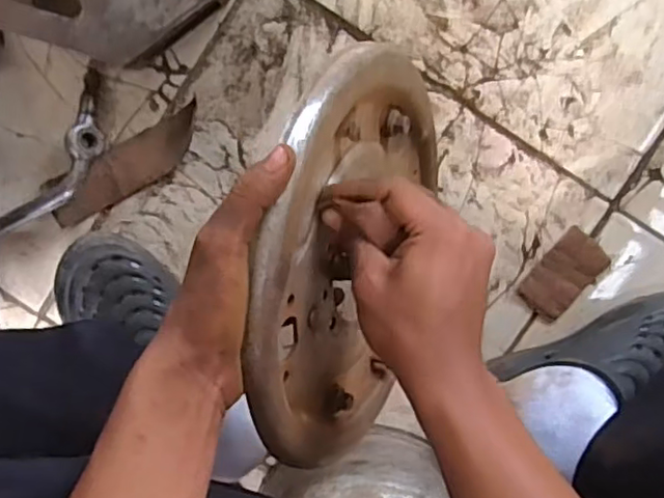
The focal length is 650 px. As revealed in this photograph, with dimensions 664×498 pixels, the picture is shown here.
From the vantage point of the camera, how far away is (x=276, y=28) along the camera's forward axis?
61.0 centimetres

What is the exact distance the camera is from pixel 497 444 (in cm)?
34.3

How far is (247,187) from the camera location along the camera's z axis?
0.33 meters

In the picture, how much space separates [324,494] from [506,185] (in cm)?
32.5

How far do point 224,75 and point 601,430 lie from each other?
446mm

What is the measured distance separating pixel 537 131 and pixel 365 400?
0.30 meters

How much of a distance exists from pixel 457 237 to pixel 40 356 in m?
0.31

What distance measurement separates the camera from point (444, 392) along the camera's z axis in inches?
13.92

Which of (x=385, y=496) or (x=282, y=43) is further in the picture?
(x=282, y=43)

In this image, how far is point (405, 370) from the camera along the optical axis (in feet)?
1.20

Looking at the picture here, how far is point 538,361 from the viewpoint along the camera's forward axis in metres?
0.58

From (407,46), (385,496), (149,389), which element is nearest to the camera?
(149,389)

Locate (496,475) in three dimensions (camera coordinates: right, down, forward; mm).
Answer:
(85, 117, 337)

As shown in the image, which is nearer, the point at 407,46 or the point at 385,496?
the point at 385,496

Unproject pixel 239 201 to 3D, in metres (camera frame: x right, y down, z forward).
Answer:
(-0.047, -0.024, 0.332)

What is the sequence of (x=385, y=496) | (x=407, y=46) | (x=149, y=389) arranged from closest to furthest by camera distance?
(x=149, y=389), (x=385, y=496), (x=407, y=46)

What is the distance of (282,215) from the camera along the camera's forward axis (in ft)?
1.15

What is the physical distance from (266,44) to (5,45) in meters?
0.24

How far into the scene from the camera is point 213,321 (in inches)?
12.99

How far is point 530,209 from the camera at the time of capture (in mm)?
618

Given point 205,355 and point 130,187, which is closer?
point 205,355

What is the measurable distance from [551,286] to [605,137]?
14.8 centimetres

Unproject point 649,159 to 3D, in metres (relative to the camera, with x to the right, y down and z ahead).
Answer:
(0.297, -0.084, 0.608)
